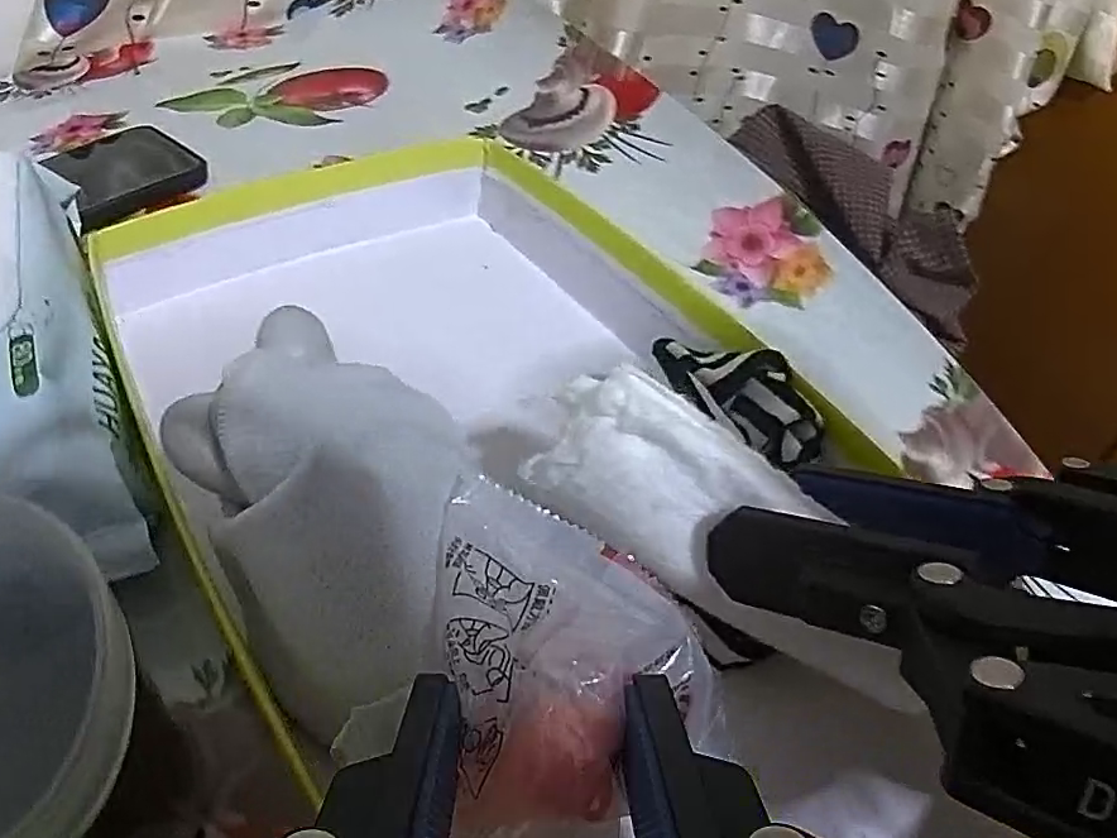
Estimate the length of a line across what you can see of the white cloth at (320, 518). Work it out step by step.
True span ≈ 5.0 cm
Opposite edges: (225, 561), (468, 452)
Span in the image = √((468 − 225)² + (561 − 452)²) = 266 px
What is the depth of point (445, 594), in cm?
12.8
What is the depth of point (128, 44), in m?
0.407
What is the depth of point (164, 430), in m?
0.156
